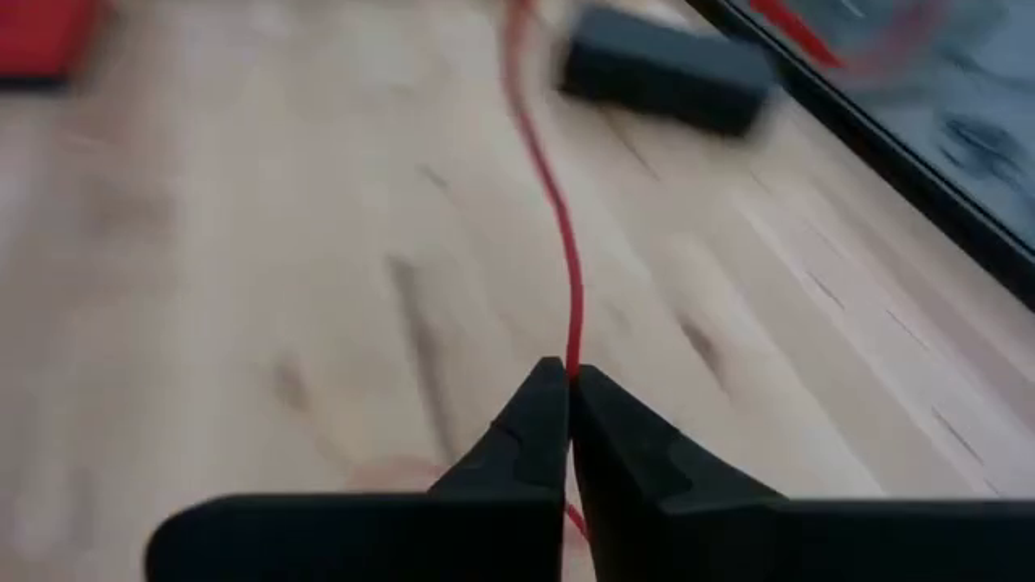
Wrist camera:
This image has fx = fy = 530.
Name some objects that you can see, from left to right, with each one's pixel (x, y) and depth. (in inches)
1. black rectangular block: [718, 84], 13.9 in
2. black-edged tray: [1006, 251], 12.6 in

